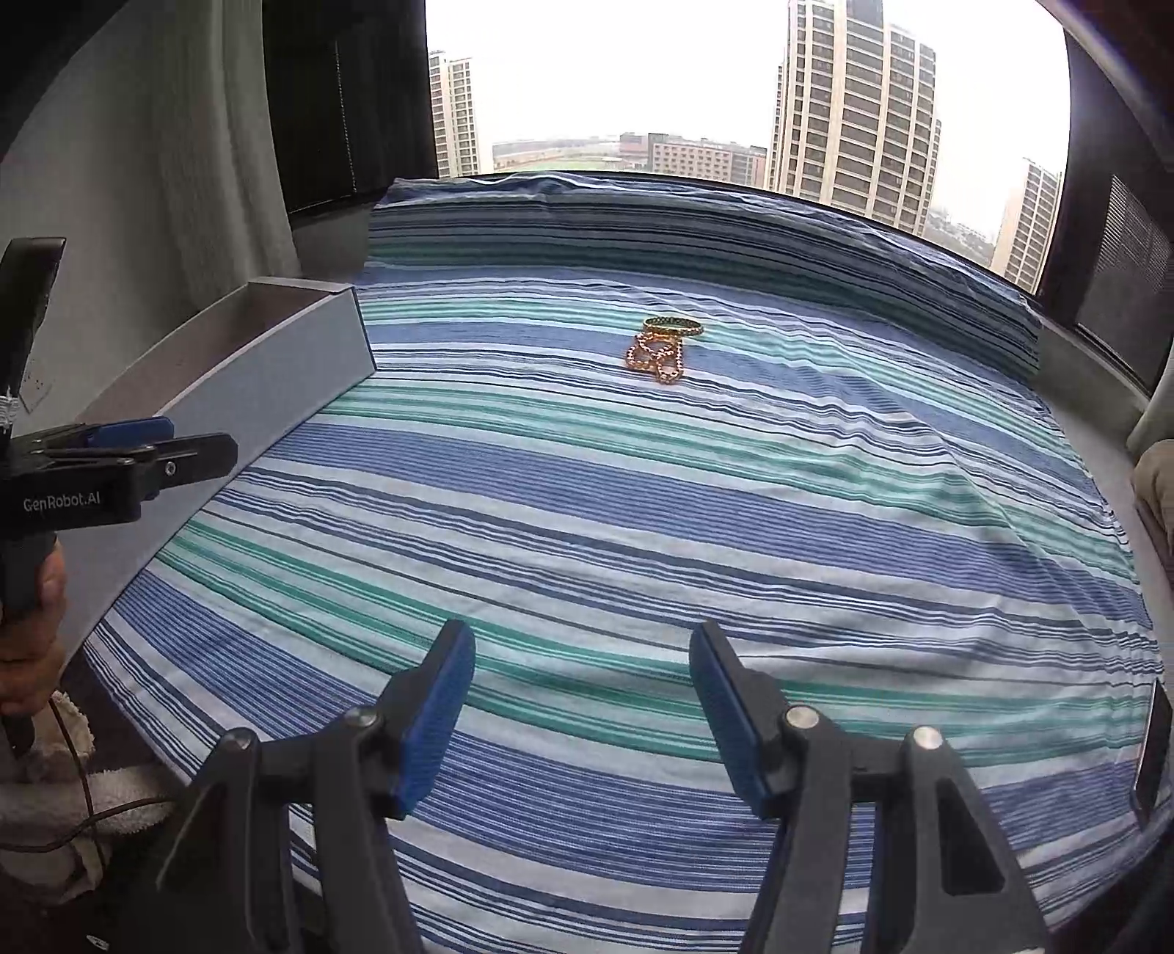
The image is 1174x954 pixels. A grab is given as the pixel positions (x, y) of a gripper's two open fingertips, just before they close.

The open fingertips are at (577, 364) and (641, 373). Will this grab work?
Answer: No

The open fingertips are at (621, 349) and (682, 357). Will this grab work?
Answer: Yes

